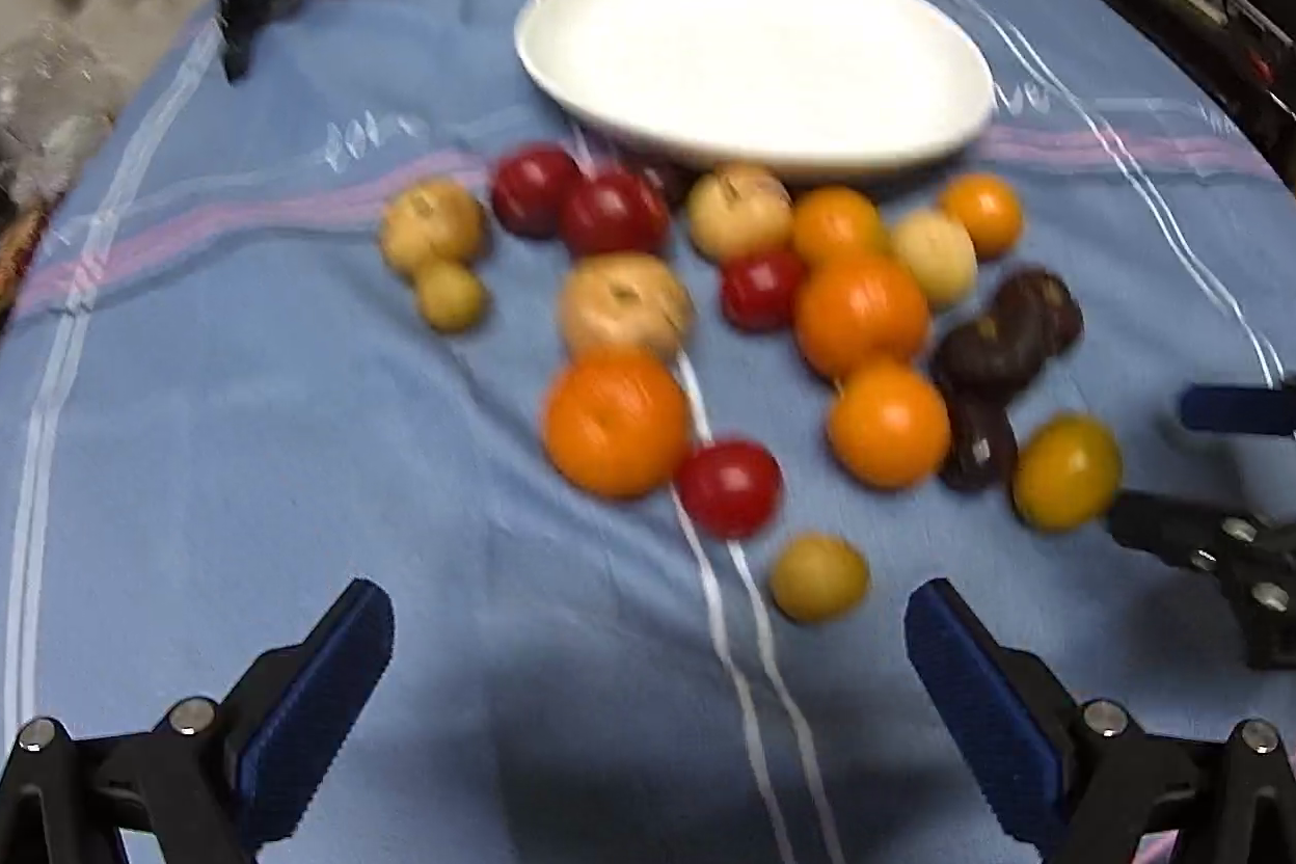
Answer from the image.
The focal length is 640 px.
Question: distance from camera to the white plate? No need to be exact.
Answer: 13 in

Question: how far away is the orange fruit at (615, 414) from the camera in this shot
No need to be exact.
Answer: 7 in

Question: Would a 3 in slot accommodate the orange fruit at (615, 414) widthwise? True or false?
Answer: true

